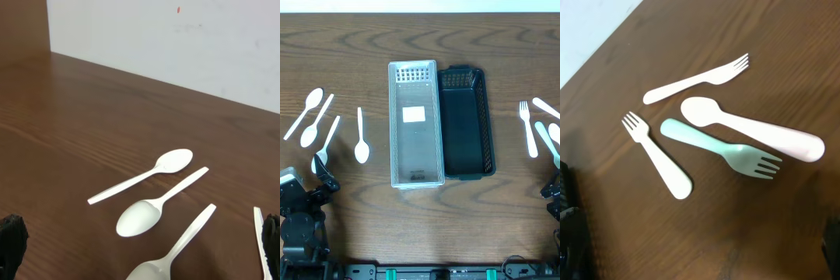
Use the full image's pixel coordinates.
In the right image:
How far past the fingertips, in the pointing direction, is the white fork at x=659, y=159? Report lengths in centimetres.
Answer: 18.0 centimetres
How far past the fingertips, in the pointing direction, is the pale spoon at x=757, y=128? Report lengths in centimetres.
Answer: 14.6 centimetres
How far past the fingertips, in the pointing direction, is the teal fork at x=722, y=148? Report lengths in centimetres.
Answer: 14.8 centimetres
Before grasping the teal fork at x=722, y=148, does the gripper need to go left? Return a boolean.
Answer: False
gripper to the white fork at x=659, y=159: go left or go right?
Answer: Left
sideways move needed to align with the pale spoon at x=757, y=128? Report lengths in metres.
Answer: 0.048 metres right
